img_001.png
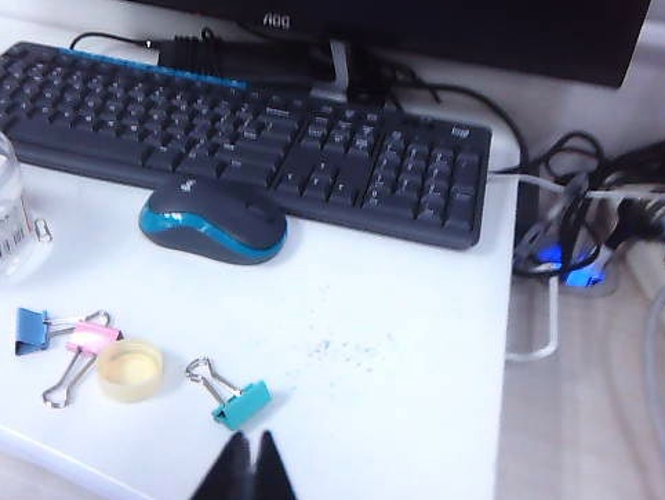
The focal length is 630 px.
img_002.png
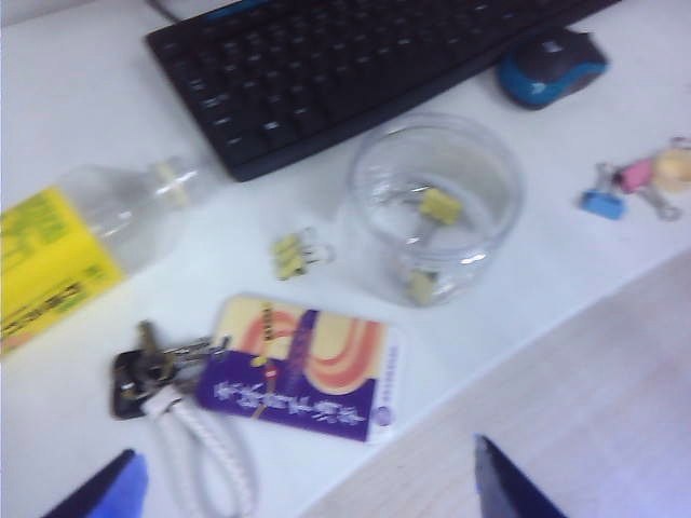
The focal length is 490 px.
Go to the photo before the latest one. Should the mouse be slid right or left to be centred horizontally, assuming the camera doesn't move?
right
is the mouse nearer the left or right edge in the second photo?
right
